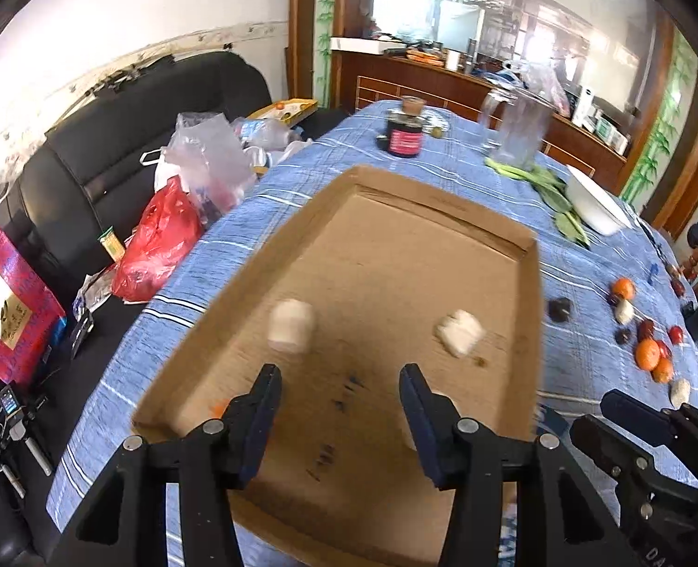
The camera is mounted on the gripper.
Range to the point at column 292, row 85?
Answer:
Roughly 1.167 meters.
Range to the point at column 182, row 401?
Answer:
Roughly 0.150 meters.
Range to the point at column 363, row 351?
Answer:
Roughly 0.189 meters.
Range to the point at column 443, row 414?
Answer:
Roughly 0.082 meters.
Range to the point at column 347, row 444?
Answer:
Roughly 0.150 meters.
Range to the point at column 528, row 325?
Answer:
Roughly 0.193 meters.
